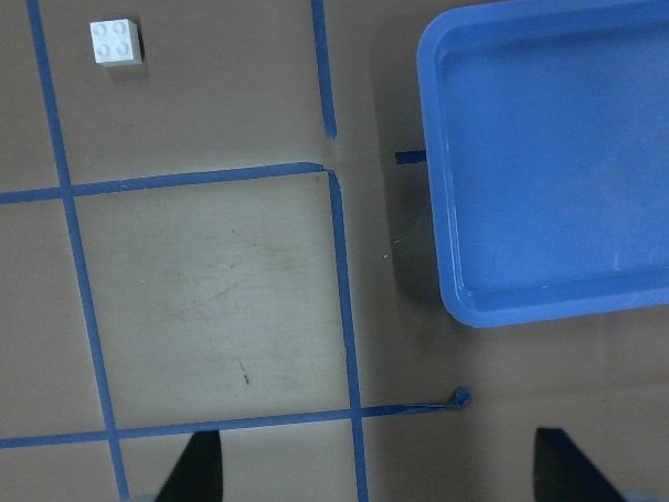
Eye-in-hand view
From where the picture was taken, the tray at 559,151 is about 44.8 cm away.
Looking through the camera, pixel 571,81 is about 43.6 cm away.
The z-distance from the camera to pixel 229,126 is 45.1 cm.
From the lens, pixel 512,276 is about 47.0 cm away.
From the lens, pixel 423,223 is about 46.3 cm away.
